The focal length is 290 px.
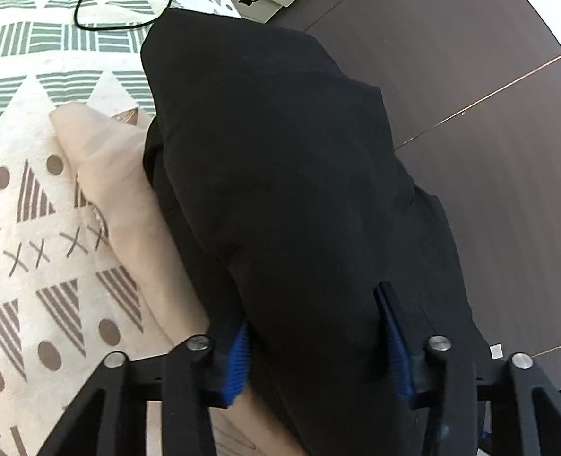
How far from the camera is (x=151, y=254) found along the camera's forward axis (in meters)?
0.156

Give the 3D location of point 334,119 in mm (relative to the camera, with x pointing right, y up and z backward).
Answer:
(23, 47, -117)

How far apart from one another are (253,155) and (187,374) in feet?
0.238

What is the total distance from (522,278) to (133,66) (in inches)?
52.77

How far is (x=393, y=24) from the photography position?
88.4 centimetres

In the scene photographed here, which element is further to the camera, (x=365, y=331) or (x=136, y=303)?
(x=136, y=303)

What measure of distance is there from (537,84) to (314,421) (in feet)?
3.876

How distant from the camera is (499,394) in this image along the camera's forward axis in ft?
0.185

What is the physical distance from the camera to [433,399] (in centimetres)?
6.2

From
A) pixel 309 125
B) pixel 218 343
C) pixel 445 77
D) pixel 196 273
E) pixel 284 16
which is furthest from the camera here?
pixel 284 16

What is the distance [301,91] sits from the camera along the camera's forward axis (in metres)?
0.112

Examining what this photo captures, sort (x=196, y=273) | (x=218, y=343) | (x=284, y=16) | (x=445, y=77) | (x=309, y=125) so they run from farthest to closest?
(x=284, y=16) → (x=445, y=77) → (x=196, y=273) → (x=309, y=125) → (x=218, y=343)

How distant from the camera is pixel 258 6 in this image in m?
1.032

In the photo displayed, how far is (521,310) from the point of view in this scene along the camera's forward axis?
890 mm

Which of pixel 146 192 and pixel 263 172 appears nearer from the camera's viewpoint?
pixel 263 172

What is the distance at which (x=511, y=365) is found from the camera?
0.056 m

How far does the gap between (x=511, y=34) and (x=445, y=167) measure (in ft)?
2.013

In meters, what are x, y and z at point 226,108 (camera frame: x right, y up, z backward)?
(-0.021, 0.044, -0.101)

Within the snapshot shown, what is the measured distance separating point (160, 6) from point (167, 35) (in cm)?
30.3

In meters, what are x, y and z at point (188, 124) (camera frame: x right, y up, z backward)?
(-0.036, 0.039, -0.102)

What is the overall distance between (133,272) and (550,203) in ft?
3.997

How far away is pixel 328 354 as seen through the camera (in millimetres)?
96

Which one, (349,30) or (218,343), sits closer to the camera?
(218,343)
